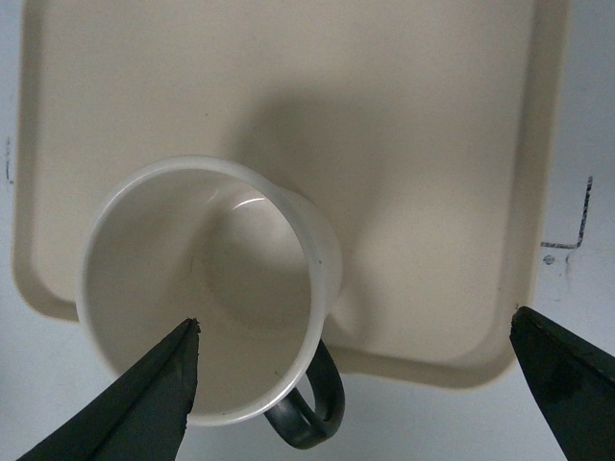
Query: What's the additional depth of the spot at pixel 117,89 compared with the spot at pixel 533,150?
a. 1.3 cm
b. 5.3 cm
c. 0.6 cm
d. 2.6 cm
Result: b
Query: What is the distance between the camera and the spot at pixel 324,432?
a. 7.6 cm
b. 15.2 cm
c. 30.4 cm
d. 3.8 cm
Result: b
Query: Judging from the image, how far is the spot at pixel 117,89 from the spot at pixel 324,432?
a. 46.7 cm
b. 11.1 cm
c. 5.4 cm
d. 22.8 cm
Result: d
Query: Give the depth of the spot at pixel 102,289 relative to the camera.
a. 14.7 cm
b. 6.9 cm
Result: a
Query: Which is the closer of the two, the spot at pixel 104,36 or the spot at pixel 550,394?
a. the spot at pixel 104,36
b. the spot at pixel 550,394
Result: b
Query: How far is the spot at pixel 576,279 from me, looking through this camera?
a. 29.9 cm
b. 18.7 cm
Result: b
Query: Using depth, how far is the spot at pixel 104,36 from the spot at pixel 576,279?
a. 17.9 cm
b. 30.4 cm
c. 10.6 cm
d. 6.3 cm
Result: b
